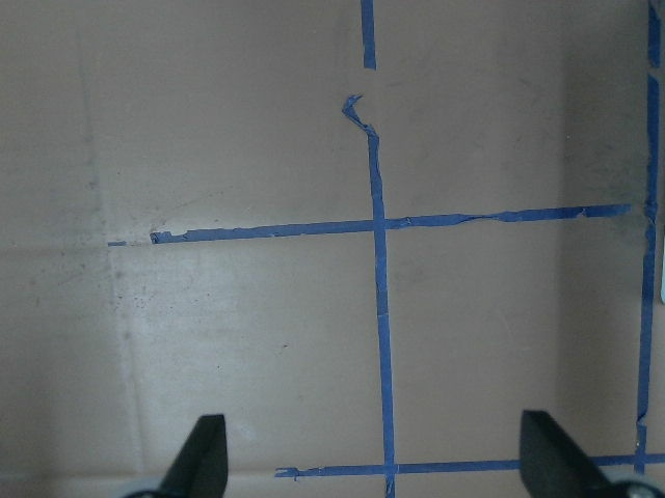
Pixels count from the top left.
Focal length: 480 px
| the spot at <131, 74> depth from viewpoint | 42.0 cm |
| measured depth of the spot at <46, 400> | 47.4 cm |
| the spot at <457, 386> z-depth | 45.5 cm |
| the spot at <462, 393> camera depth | 45.6 cm |
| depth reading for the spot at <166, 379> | 46.5 cm |
